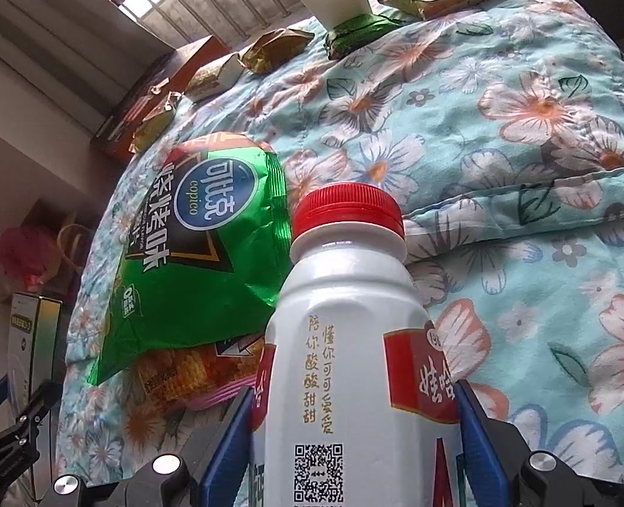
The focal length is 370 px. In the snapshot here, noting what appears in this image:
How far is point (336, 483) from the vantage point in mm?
71

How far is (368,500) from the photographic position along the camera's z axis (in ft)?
0.222

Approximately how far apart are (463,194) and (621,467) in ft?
0.482

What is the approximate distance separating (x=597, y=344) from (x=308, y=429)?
123mm

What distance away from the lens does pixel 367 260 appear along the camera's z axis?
10.7 cm

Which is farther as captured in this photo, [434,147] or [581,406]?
[434,147]

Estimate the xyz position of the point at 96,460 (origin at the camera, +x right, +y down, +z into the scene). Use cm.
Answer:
(-21.2, 18.5, 26.6)

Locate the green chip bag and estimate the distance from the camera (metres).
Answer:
[193, 263], 0.215 metres

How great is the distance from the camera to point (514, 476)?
0.206 feet

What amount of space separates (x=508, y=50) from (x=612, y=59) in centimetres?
7.7

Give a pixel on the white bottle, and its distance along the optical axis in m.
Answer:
(355, 444), 0.076 m

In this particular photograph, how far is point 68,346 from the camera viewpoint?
1.218ft

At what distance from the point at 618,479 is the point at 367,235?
0.136m

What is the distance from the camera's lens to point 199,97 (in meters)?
0.442

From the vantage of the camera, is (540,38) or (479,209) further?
(540,38)

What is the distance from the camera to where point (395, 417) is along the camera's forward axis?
0.258 feet

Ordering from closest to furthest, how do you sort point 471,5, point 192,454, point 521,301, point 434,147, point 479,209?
1. point 192,454
2. point 521,301
3. point 479,209
4. point 434,147
5. point 471,5

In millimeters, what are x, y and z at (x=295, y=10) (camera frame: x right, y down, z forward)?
(-141, -1518, 1941)

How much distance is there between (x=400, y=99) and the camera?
23.3 centimetres
